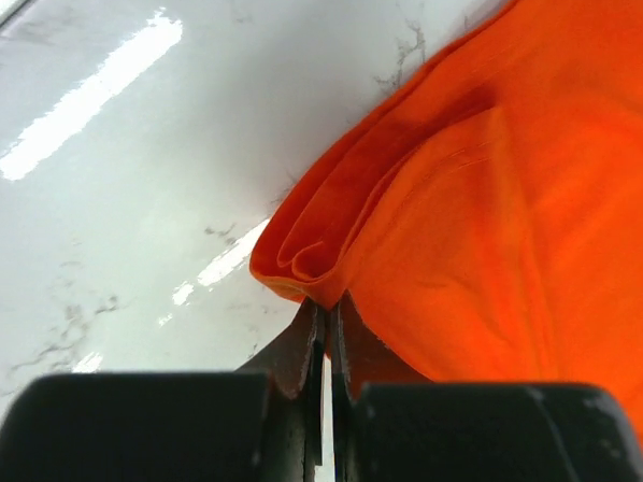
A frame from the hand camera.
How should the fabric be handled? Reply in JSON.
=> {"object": "orange cloth", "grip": "pinch firmly at the edge", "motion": "lift slowly", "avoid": "snagging or yanking"}
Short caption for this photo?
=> Gripper pinching a bright orange cloth
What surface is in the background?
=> A glossy white surface with grey marble-like veins
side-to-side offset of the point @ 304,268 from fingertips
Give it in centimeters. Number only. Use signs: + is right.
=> -0.9
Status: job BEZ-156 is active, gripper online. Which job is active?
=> BEZ-156
